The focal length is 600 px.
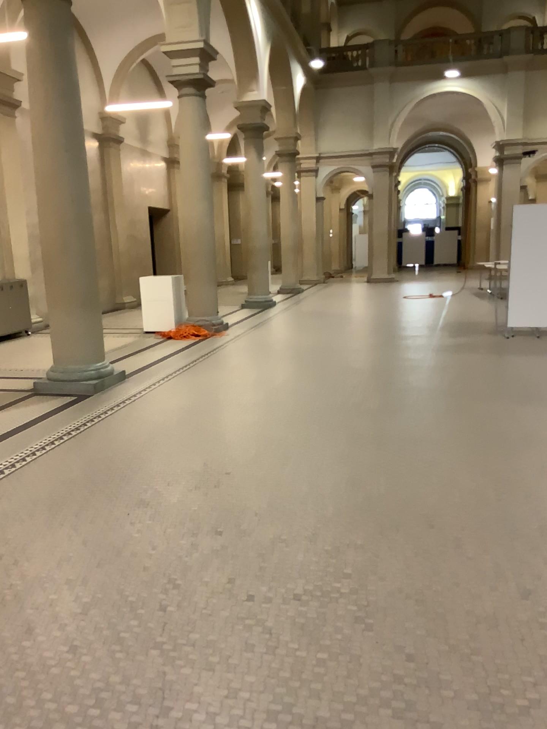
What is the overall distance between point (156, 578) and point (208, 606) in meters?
0.35

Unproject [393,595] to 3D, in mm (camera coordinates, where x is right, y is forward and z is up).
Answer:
(514, 2562, -1016)

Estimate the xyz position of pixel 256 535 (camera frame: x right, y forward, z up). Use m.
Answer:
(-0.08, 3.15, -0.94)

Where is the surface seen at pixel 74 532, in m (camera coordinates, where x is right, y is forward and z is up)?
(-1.07, 3.24, -0.95)

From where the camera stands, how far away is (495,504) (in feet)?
11.1

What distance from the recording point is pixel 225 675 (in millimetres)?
2143

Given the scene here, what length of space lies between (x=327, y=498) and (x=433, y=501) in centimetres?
61

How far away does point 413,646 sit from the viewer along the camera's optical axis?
7.36 feet

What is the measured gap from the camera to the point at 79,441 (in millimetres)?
4754

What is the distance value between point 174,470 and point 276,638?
6.38 ft

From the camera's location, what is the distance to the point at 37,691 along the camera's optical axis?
6.85 ft

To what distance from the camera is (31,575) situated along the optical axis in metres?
2.83

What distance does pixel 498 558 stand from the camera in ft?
9.29

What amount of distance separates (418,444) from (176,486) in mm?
1790

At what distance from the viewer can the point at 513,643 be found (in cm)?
225

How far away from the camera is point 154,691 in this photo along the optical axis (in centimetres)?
207
